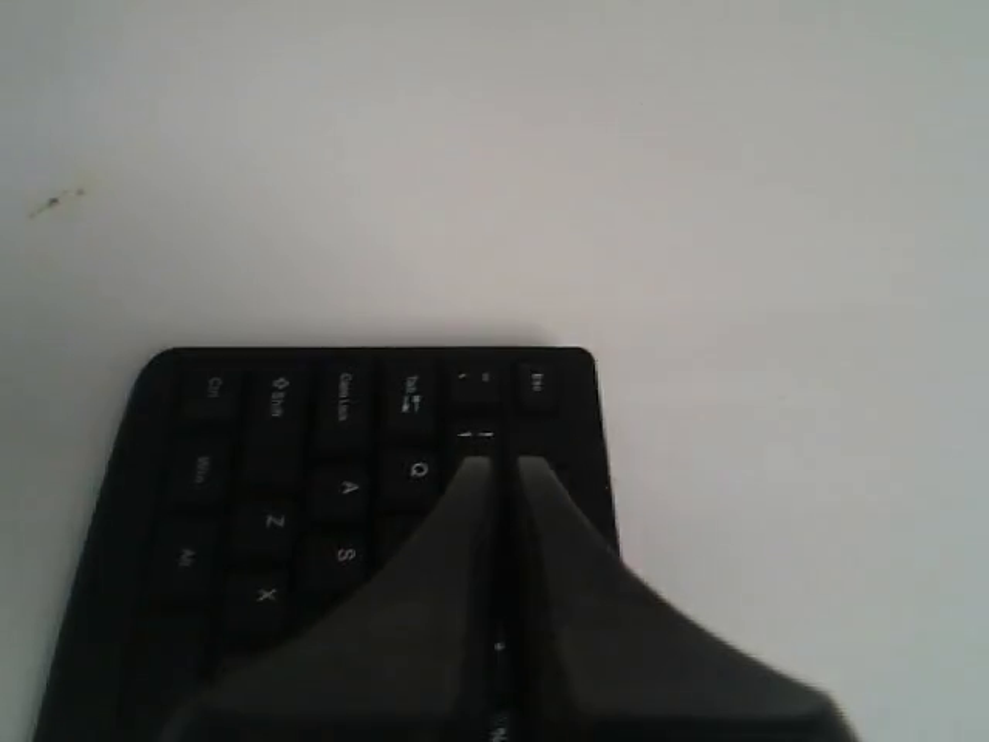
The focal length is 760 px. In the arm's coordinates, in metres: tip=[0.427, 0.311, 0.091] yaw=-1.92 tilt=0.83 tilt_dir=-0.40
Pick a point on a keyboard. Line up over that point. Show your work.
Keyboard: at (280, 466)
Going straight down, the gripper lands at: (468, 631)
Error right in the picture: about -0.054 m
Error up in the picture: about 0.041 m
Picture right, in the arm's axes = (cos(yaw), sin(yaw)) = (cos(-1.92), sin(-1.92)) = (-0.342, -0.940)
Picture up, in the arm's axes = (-sin(yaw), cos(yaw)) = (0.940, -0.342)
Move = error right * picture right + error up * picture up = -0.054 * (-0.342, -0.940) + 0.041 * (0.940, -0.342) = (0.057, 0.037) m
Target = tip + move = (0.427, 0.311) + (0.057, 0.037) = (0.484, 0.348) m
Distance to move = sqrt(0.057^2 + 0.037^2) = 0.068 m
Lined up already (within 0.02 m)? 0.068 >= 0.02, so no
